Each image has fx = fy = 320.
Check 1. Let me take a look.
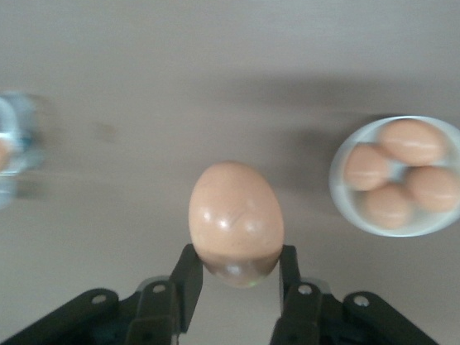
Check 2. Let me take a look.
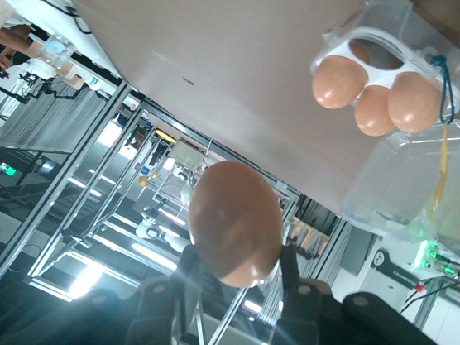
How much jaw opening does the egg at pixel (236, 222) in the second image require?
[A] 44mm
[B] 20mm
A
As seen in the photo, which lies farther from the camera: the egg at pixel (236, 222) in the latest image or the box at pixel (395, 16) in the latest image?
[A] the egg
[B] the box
B
